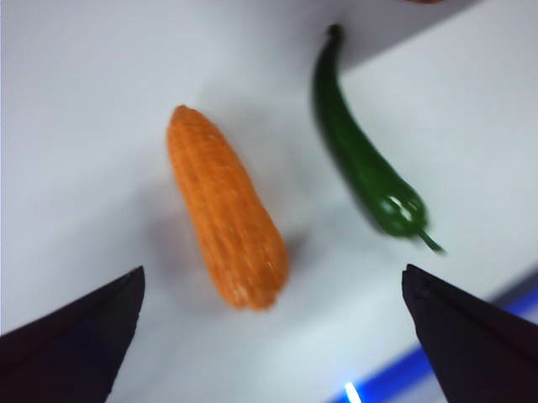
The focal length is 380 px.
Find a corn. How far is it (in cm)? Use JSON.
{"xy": [228, 218], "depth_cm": 20.7}
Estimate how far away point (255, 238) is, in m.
0.205
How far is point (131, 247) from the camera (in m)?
0.262
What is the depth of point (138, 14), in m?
0.298
